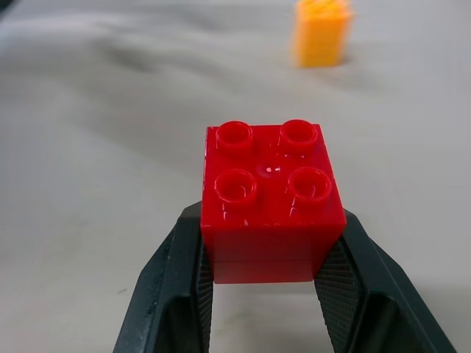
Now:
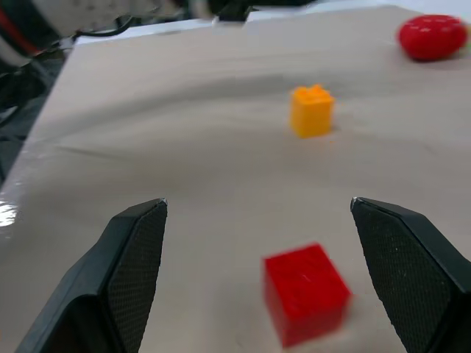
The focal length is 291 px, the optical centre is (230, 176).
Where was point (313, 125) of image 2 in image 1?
[318, 50]
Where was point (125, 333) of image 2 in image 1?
on the gripper
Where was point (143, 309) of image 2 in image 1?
on the gripper
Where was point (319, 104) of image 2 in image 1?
[330, 20]
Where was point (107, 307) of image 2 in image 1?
on the gripper
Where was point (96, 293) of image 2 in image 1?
on the gripper
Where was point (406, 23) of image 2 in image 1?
out of view
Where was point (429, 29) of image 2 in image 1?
out of view
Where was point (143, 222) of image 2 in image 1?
on the gripper
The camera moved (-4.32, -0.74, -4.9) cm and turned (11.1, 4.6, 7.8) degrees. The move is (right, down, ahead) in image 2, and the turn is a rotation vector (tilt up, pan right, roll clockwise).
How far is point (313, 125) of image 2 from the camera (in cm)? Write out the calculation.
Match in image 1: (318, 50)
Lens distortion: small
Without the rotation = (318, 50) rotated by (-11.1, -4.6, -7.8) degrees = (276, 106)
Parallax in x = 276 − 313 = -37 px
Pixels from centre = 276 − 230 = 46 px
Depth = (focal length × move right − pixels from centre × move ahead) ÷ parallax = (291 × (-4.32) − 46 × (-4.9)) ÷ (-37) = (-1257.12 − (-225.4)) ÷ (-37) = -1031.72 ÷ (-37) = 27.9 cm
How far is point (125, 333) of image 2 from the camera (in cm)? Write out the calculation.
Match in image 1: it moves with the camera, so can't triangulate
Estimated depth ≈ 6.5 cm
